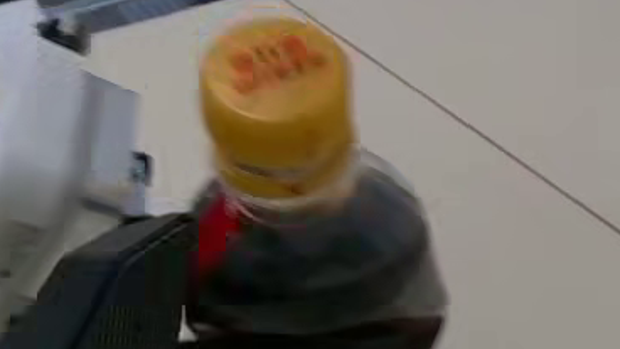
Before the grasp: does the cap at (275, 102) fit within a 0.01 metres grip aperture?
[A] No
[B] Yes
A
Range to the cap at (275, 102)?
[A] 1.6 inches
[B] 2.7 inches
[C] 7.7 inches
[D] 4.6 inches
D
